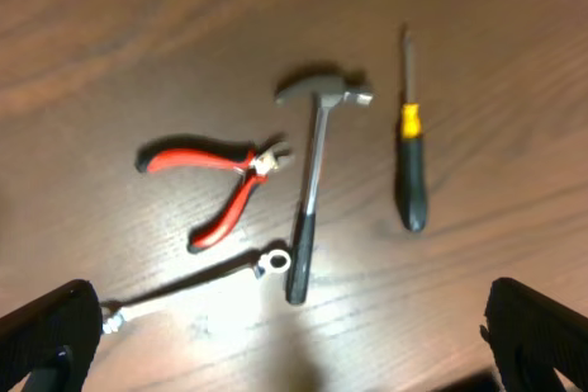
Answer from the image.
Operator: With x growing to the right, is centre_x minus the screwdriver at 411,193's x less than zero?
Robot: yes
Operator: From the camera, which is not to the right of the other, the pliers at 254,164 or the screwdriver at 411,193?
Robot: the pliers
